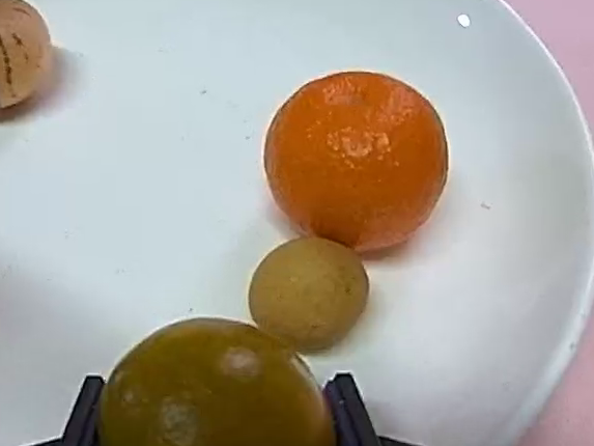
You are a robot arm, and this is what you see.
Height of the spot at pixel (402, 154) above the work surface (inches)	1.5
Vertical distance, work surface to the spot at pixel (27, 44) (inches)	1.1
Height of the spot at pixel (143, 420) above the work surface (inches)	2.2
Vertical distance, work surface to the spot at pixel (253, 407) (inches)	2.3
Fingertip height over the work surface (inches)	0.9
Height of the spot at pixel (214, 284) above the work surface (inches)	0.0
